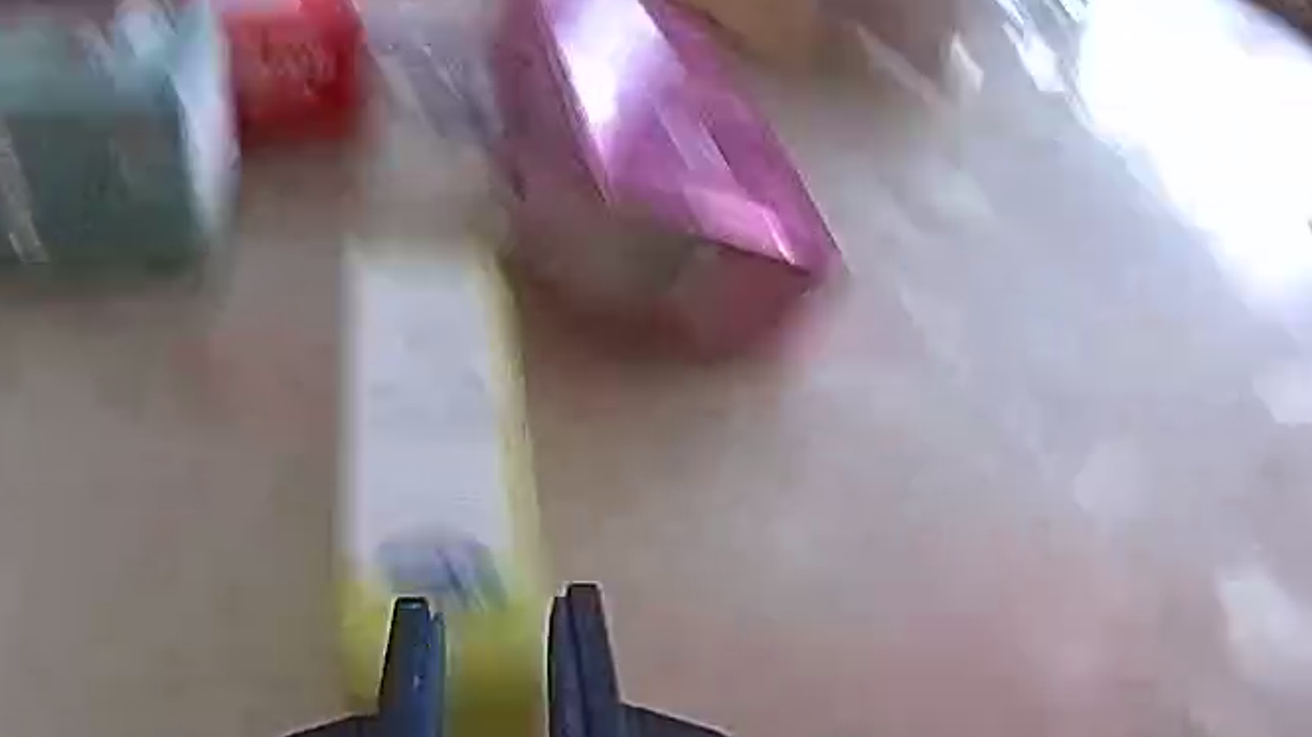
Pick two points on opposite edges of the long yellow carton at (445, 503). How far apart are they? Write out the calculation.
True size ≈ 3.0 cm
Edges: (334, 501), (538, 505)
Apparent size = √((538 − 334)² + (505 − 501)²) = 204 px
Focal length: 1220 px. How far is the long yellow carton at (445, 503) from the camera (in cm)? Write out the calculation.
Depth = focal length × true size ÷ apparent size = 1220 × 3.0 ÷ 204 = 17.9 cm
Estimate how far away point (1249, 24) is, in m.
0.42
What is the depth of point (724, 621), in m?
0.20
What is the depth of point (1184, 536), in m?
0.21
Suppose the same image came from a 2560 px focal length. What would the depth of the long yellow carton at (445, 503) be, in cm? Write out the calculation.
Depth = focal length × true size ÷ apparent size = 2560 × 3.0 ÷ 204 = 37.6 cm
